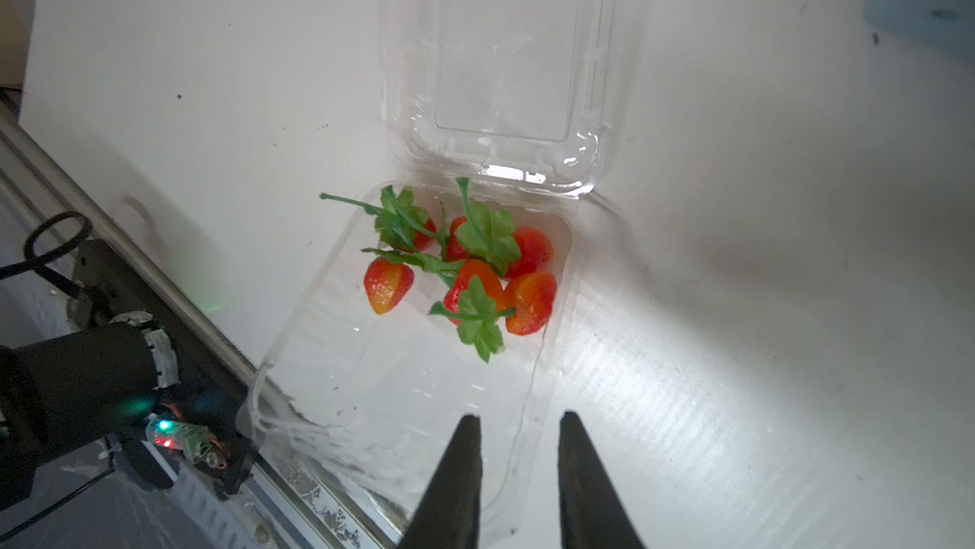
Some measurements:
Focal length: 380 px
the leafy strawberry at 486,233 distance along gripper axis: 6.9 centimeters
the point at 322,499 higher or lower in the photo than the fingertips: Lower
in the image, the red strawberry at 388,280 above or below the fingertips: Above
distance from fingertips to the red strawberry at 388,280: 8.5 centimeters
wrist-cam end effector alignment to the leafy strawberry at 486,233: Left 0.8 centimeters and up 1.8 centimeters
